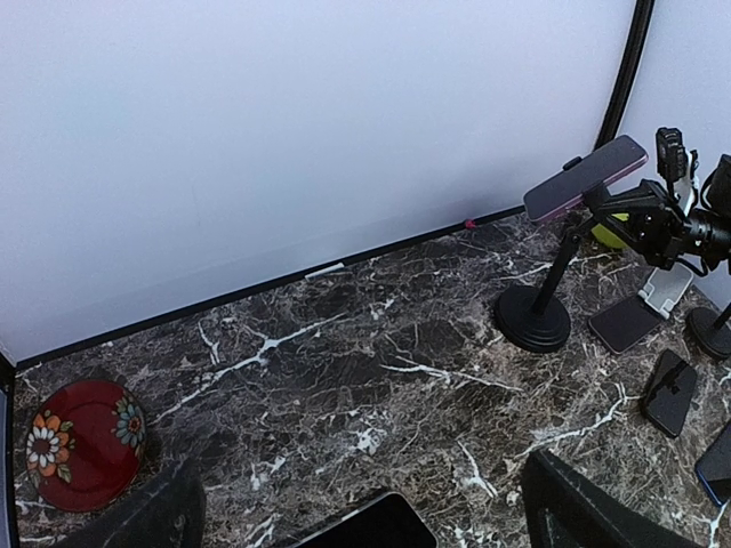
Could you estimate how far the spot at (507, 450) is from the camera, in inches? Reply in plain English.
The distance between the lens and the spot at (507, 450) is 14.3 in.
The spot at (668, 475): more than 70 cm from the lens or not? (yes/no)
No
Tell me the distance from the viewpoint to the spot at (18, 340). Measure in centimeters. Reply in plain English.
The depth of the spot at (18, 340) is 39.2 cm.
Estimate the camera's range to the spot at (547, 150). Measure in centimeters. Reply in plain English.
The estimated depth of the spot at (547, 150) from the camera is 68.1 cm.
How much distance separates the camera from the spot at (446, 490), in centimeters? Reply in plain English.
The spot at (446, 490) is at a depth of 33.3 cm.
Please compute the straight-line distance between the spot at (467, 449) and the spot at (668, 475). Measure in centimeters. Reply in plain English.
A straight line from the spot at (467, 449) to the spot at (668, 475) would be 26.8 cm long.
